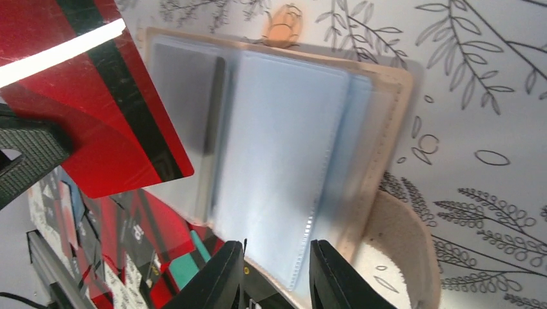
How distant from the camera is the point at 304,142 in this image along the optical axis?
107 mm

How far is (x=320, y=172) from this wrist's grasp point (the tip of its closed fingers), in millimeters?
33

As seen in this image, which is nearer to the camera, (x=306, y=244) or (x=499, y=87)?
(x=499, y=87)

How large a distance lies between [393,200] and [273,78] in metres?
0.07

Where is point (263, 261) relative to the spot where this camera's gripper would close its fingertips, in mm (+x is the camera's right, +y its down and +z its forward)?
(-7, 16, 36)

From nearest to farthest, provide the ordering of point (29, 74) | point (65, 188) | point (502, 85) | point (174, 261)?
point (502, 85), point (29, 74), point (174, 261), point (65, 188)

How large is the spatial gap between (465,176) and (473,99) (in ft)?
0.07

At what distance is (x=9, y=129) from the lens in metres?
0.10

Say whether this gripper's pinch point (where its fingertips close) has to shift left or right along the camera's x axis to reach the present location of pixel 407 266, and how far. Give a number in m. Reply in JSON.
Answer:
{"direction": "right", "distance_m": 0.044}

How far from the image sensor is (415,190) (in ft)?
0.30

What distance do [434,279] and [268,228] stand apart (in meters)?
0.07

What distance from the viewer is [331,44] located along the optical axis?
104 mm

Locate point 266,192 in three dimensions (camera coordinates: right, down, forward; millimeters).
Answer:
(-4, 16, 123)

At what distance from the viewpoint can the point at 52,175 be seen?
1.345ft

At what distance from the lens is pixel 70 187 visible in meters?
0.34

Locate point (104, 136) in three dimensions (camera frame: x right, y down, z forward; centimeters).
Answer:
(-7.3, -0.9, 11.8)

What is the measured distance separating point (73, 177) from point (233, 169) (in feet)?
0.24

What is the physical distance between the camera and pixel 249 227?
13.3 centimetres

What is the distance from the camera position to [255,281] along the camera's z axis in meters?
0.15

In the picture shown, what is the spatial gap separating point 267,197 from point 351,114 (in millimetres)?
53

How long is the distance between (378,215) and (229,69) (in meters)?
0.09

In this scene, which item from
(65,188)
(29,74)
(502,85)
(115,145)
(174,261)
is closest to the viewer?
(502,85)

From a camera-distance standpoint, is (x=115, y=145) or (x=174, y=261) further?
(x=174, y=261)

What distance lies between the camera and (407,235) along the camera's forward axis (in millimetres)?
94

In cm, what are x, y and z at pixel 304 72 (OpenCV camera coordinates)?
(1.1, -3.2, 10.5)

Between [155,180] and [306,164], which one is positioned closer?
[306,164]

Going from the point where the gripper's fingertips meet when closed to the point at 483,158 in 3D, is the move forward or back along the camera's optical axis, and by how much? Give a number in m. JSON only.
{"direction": "back", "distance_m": 0.017}
